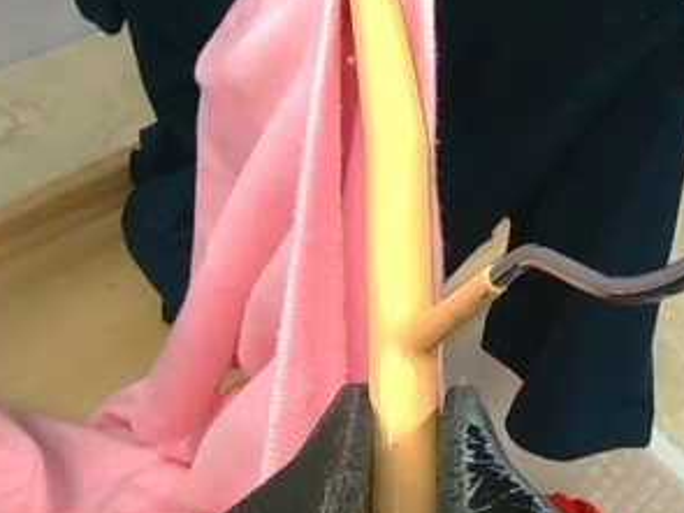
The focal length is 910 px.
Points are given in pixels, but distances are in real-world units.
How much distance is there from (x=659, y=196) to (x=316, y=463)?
1.035ft

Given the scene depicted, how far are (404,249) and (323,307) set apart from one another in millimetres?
46

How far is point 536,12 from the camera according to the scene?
372 mm

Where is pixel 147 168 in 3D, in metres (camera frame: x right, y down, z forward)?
(-0.130, -0.060, 0.636)

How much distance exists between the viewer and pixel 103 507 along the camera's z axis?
50.9 cm

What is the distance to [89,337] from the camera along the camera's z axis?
24.83 inches

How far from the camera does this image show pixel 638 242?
1.322ft

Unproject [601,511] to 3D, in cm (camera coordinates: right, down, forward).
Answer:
(16.4, 16.2, 55.5)

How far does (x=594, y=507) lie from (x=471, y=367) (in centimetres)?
12.2

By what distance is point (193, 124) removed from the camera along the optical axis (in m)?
0.631

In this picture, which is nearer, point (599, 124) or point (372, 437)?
point (372, 437)

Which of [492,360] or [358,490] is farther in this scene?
[492,360]

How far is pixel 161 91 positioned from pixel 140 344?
0.581 feet

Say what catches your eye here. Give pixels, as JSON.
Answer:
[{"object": "hanger", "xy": [379, 154]}]

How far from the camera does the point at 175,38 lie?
616 millimetres

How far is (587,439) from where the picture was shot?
424mm

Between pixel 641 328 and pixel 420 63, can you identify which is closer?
pixel 420 63

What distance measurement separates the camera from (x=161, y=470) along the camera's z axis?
0.522 m
